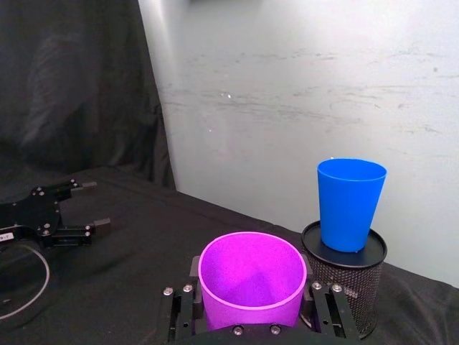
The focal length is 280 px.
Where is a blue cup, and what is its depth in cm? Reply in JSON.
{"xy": [349, 182], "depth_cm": 24.9}
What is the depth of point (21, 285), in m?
0.394
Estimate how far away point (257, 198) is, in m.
0.915
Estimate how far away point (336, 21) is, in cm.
61.2
